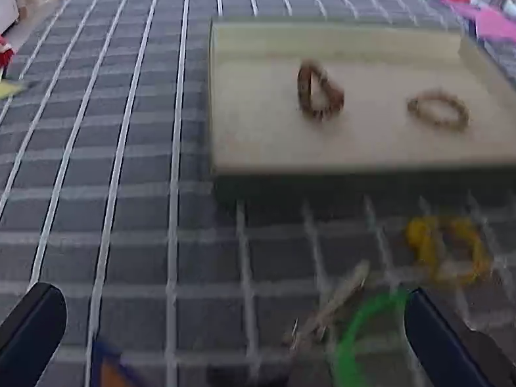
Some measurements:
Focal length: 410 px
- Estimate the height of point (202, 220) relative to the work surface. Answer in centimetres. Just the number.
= 0
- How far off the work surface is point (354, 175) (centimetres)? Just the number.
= 3
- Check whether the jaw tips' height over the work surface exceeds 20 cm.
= No
